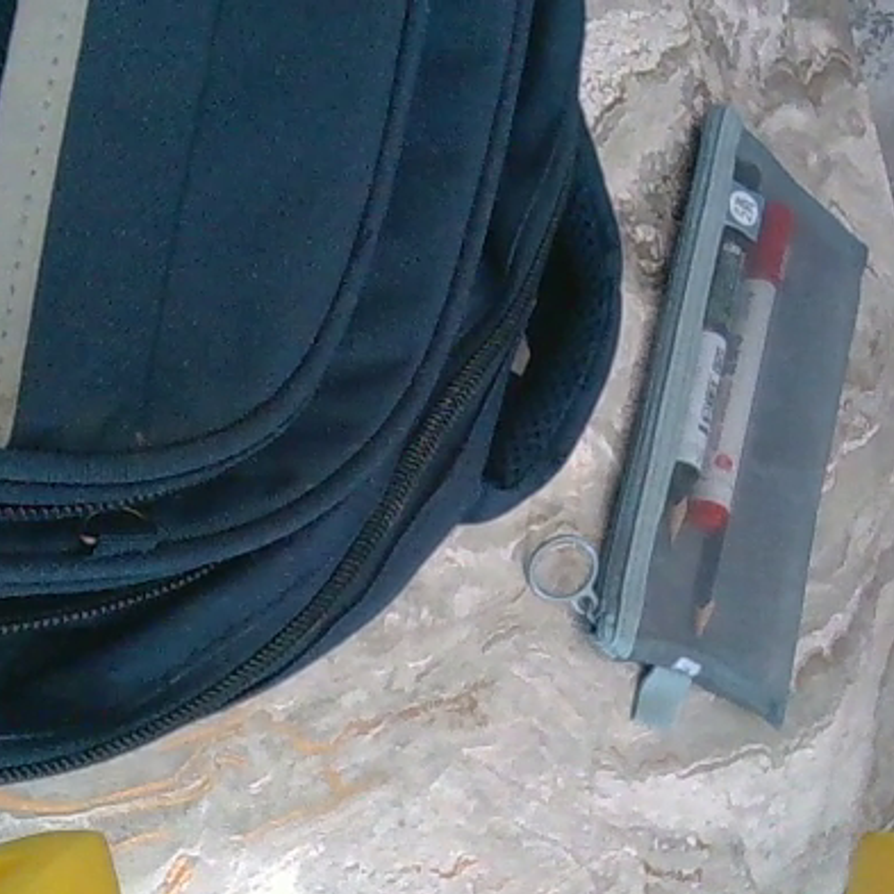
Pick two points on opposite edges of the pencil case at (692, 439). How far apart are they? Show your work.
Real size ~ 25.5 cm
Endpoints: (643, 720), (747, 133)
Size in pixels = sqrt((747 - 643)**2 + (720 - 133)**2) = 596 px
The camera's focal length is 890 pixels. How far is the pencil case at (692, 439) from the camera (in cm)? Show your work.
Distance = focal length * real size / size in pixels = 890 * 25.5 / 596 = 38.1 cm
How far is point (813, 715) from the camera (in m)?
0.41
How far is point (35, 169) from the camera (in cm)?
13.4
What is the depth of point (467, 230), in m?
0.20
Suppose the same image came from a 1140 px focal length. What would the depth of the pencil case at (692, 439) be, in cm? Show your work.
Distance = focal length * real size / size in pixels = 1140 * 25.5 / 596 = 48.8 cm
